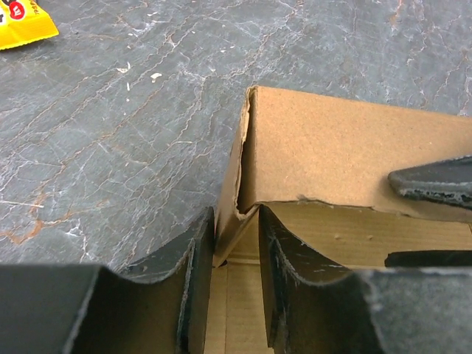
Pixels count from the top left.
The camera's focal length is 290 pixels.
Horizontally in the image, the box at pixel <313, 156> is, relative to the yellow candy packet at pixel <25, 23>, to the right.
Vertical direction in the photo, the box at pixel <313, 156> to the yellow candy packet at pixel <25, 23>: up.
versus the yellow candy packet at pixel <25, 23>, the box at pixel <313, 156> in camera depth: closer
